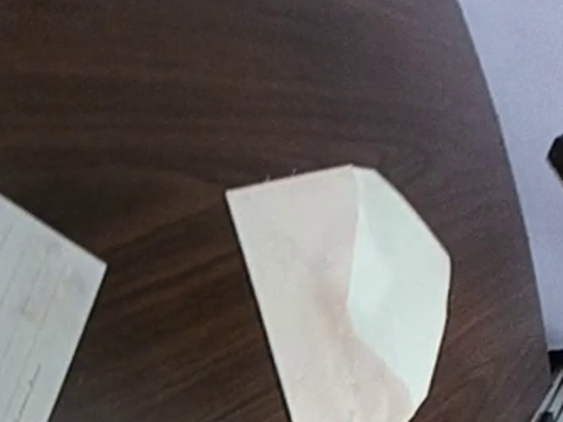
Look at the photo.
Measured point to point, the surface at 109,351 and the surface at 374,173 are 21.2 cm apart.
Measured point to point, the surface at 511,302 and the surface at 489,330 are 7.9 cm apart.
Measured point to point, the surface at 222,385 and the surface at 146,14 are 16.9 cm apart.
